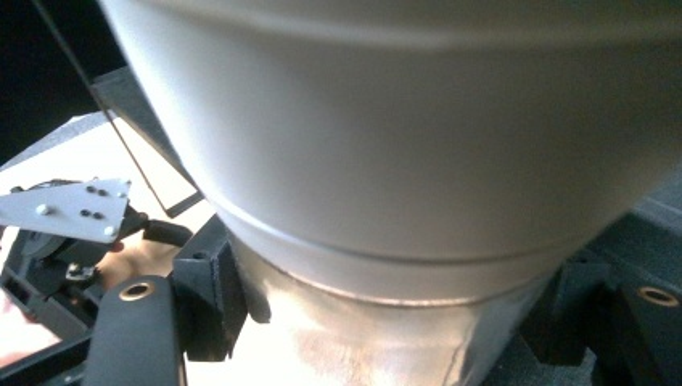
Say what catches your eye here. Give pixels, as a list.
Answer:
- lid (402, 121)

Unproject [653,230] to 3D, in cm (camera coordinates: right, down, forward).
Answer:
(23.6, 2.9, 26.2)

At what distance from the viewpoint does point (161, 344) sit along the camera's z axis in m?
0.054

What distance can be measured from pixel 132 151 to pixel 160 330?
446 millimetres

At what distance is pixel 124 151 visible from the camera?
447 mm

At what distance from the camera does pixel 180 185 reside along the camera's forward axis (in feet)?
1.299

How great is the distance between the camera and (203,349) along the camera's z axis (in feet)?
0.240

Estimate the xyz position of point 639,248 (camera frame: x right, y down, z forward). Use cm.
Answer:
(21.6, 4.0, 25.0)

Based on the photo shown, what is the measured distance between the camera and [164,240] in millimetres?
345

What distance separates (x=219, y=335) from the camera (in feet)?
0.238

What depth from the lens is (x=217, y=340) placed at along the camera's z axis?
73mm

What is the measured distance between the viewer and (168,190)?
1.287 ft
